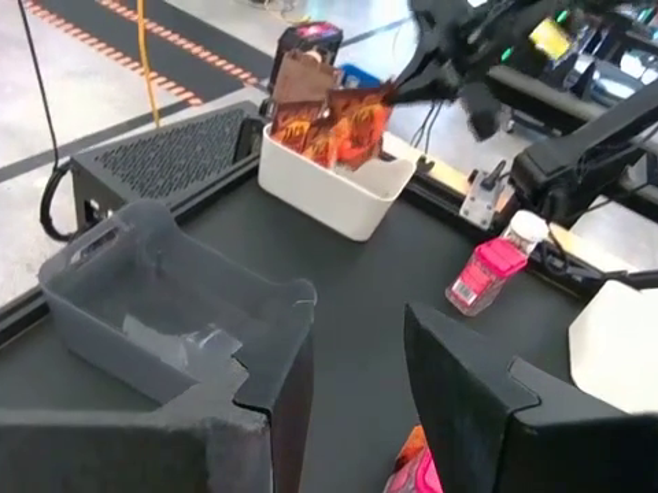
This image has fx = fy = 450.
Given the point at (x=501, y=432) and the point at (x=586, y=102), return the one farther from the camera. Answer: the point at (x=586, y=102)
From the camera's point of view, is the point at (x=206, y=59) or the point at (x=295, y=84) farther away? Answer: the point at (x=206, y=59)
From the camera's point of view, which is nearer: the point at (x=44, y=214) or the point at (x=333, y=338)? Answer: the point at (x=333, y=338)
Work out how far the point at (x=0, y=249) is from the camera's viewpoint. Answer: about 1.39 metres
